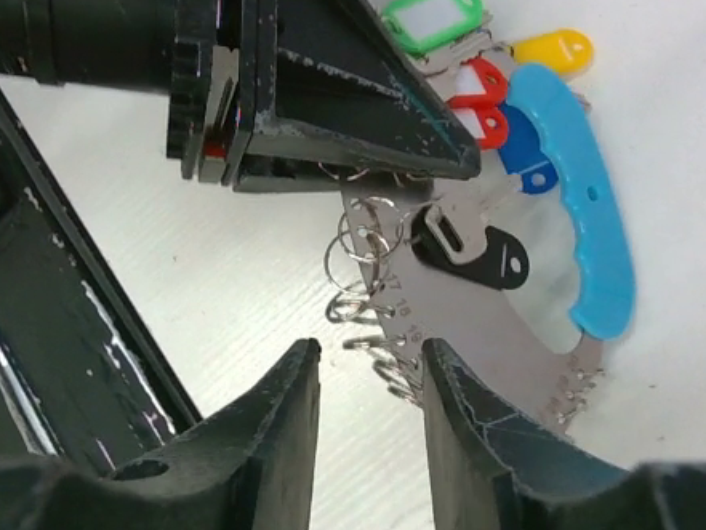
Query: The spot at (13,5) and the spot at (489,180): which one is nearer to the camera?
Result: The spot at (13,5)
Query: The spot at (108,196) and the spot at (669,100): which one is nearer to the camera?
Result: The spot at (669,100)
Query: The spot at (160,524) and the spot at (653,79): which one is nearer to the camera?
Result: The spot at (160,524)
Query: How far from the camera would you say the spot at (312,287) is (centimetres)?
Result: 29.4 centimetres
Query: Find the distance between the spot at (108,196) and the spot at (160,524). (Unit: centimetres)
Result: 32.0 centimetres
Query: what's the real distance the spot at (312,287) to the spot at (653,79)
(Unit: centimetres)
Result: 17.5 centimetres
Query: what's the real distance the spot at (669,100) to the spot at (489,180)
(Unit: centimetres)
Result: 8.3 centimetres
